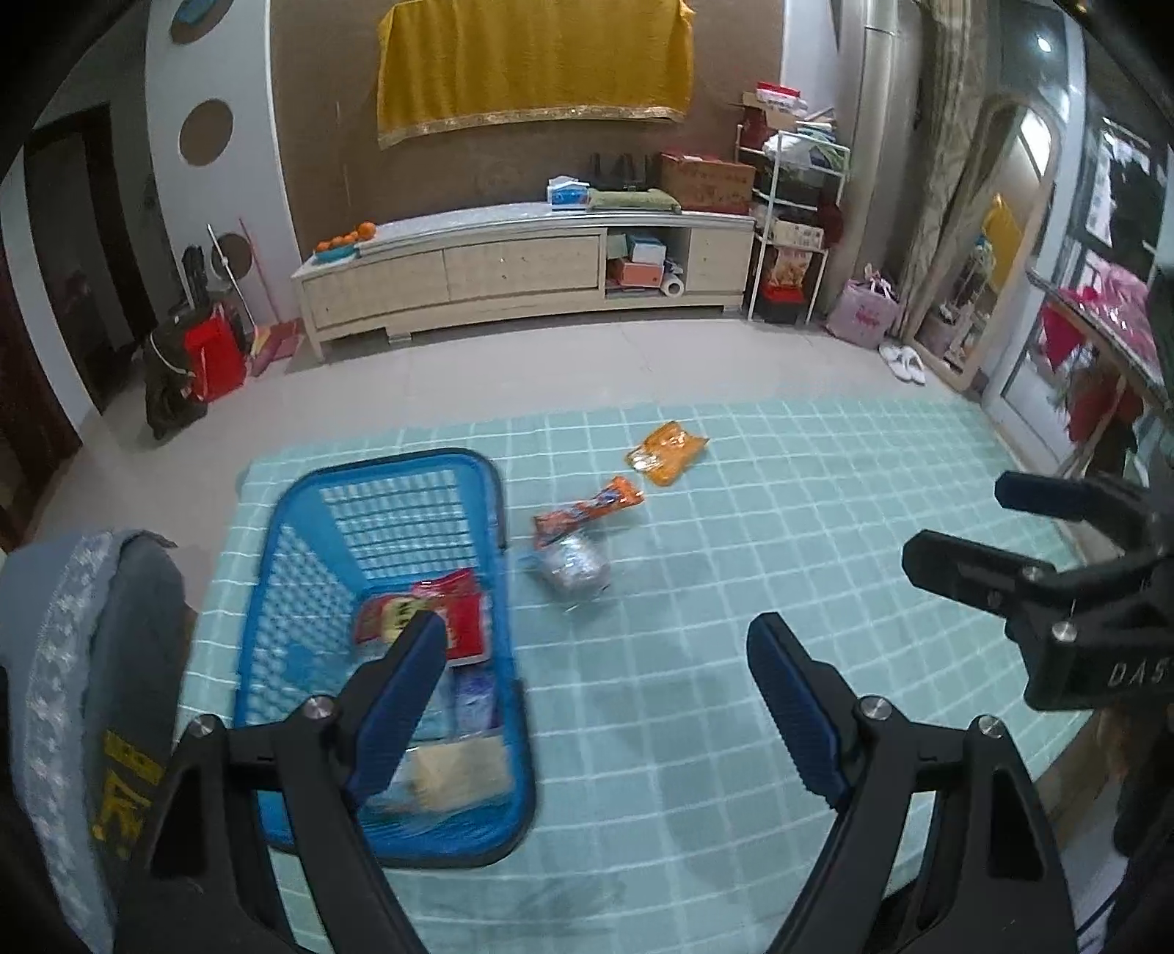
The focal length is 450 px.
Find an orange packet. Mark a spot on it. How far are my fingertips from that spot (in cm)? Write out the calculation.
Where the fingertips would meet: pixel (594, 609), depth ≈ 13.1 cm
Orange packet: pixel (666, 452), depth ≈ 48.9 cm
Ahead = object depth - fingertip depth = 48.9 - 13.1 = 35.8 cm
Right of the fingertips ≈ 7.9 cm
Down from the fingertips ≈ -7.8 cm
Total distance = √(ahead² + right² + down²) = √(35.8² + 7.9² + (-7.8)²) = 37.5 cm
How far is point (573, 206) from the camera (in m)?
1.325
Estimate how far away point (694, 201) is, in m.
1.367
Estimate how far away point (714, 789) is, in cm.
26.5
